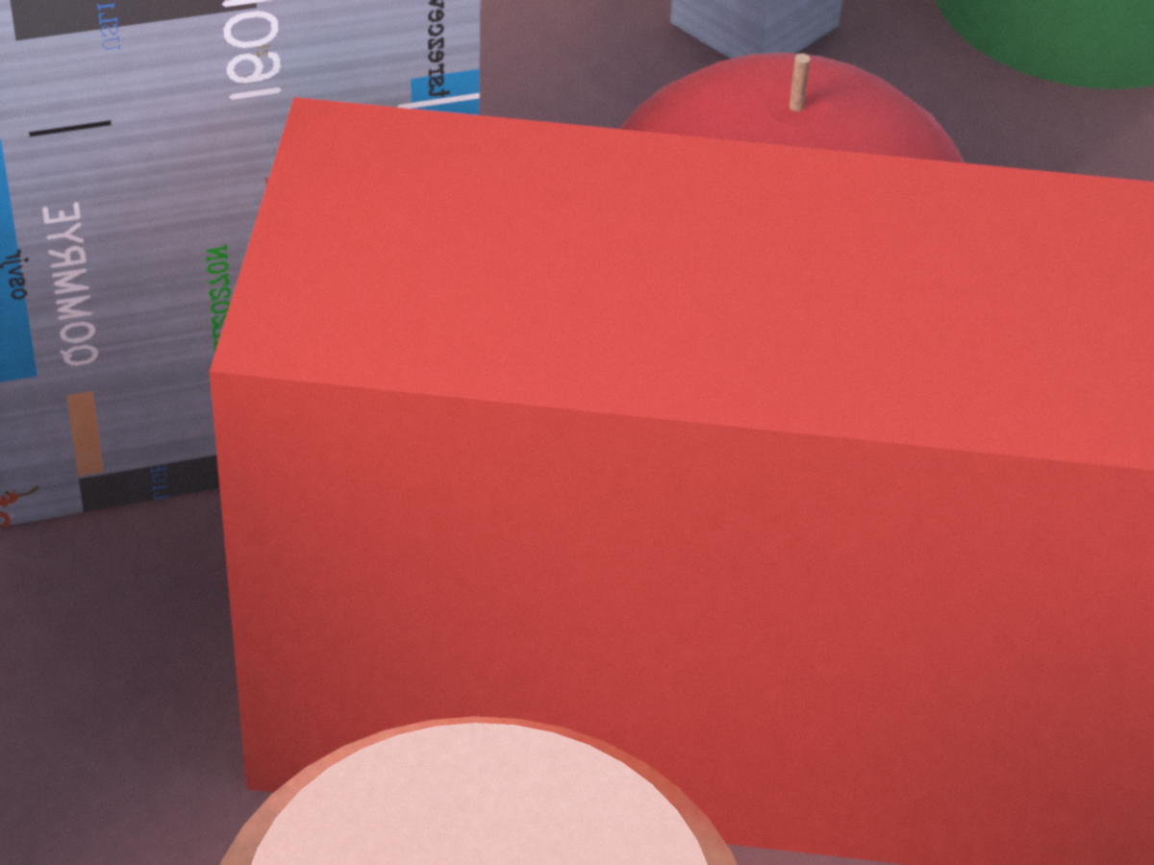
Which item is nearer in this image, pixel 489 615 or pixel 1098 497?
pixel 1098 497

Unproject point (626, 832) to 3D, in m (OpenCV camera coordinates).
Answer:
(0.005, 0.039, 0.256)

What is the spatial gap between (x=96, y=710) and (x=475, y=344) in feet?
0.37

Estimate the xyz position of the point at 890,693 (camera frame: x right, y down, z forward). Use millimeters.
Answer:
(46, 38, 389)

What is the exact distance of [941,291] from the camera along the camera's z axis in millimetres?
374

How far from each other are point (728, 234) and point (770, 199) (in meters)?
0.01

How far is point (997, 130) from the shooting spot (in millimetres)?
550

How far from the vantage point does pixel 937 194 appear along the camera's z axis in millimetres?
389

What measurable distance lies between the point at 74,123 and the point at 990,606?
0.513 ft

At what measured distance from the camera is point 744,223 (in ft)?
1.26

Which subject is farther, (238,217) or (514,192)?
(238,217)

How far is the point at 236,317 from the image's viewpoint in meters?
0.37

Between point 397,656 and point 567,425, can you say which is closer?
point 567,425

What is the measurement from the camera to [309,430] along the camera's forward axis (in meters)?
0.36

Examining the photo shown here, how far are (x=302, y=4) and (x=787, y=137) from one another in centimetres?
8.7

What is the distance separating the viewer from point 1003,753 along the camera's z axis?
396 millimetres

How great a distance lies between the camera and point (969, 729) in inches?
15.47

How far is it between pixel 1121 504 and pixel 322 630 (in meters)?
0.12

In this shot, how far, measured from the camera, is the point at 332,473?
0.37 metres

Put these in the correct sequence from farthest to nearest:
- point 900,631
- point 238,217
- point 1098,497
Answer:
point 238,217
point 900,631
point 1098,497

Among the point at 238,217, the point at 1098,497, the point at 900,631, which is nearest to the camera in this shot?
the point at 1098,497

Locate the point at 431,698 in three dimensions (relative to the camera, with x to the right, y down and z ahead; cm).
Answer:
(-2.2, 4.0, 40.2)

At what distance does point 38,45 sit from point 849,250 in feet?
0.41
